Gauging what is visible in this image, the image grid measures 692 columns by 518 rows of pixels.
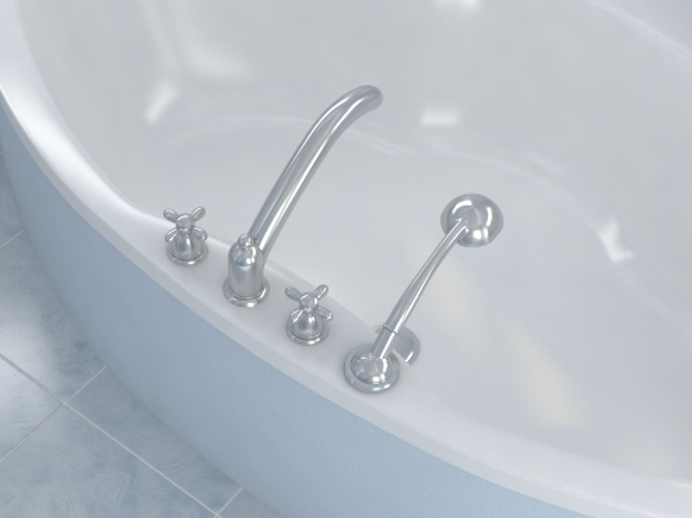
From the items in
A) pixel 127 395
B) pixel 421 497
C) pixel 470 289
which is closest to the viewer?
pixel 421 497

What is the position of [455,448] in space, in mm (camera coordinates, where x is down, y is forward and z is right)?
(237, 1541, 136)

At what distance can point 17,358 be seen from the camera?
2.13m

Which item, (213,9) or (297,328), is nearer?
(297,328)

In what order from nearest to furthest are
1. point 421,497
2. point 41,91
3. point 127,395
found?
point 421,497 < point 41,91 < point 127,395

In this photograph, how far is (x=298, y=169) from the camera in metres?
1.61

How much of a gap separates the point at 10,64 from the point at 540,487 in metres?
1.05

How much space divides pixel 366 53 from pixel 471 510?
1089mm

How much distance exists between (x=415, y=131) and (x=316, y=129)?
866 millimetres

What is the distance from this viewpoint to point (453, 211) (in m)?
1.62

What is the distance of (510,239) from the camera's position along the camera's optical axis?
233 centimetres

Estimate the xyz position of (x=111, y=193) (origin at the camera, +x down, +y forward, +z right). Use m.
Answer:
(-0.09, 1.78, -0.34)

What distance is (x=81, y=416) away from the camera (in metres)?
2.06

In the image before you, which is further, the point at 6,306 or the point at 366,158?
the point at 366,158

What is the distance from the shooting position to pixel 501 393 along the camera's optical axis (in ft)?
6.92

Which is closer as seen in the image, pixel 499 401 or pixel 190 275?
pixel 190 275

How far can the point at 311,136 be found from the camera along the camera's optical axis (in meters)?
1.62

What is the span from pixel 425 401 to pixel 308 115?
1.05 metres

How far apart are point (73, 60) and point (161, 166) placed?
26cm

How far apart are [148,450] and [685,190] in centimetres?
104

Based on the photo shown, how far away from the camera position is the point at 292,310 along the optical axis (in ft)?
5.46

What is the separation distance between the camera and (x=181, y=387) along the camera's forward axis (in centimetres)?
192

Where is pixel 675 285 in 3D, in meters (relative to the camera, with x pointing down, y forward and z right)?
(0.05, 2.23, 0.60)
